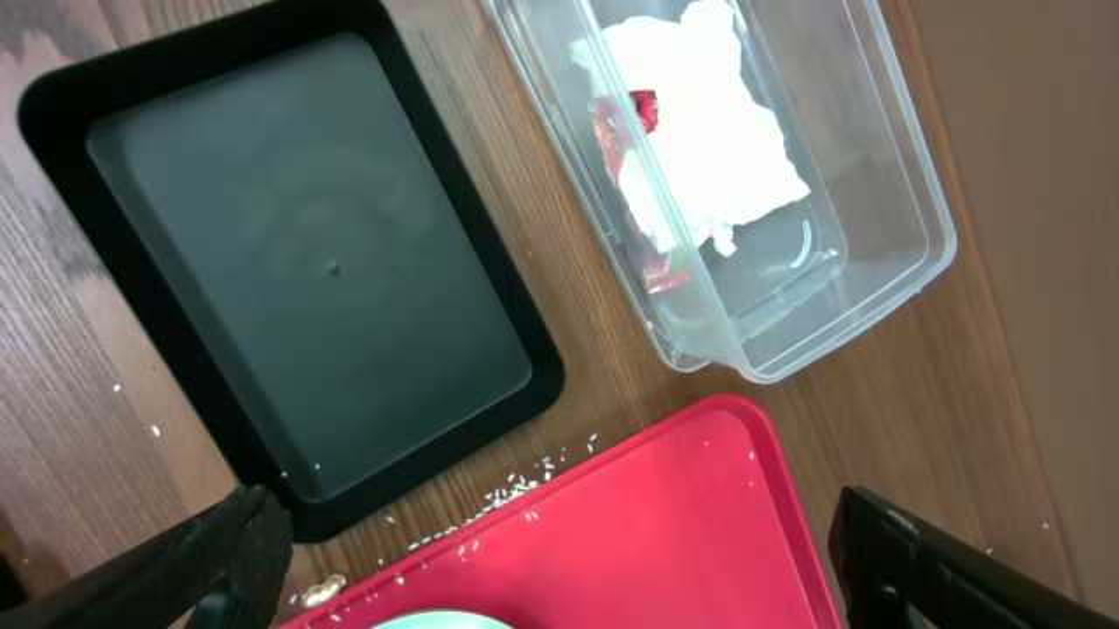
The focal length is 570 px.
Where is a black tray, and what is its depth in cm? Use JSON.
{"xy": [242, 147], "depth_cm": 32.8}
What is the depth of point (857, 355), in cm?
47.8
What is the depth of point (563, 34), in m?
0.35
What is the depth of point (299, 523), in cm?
33.7
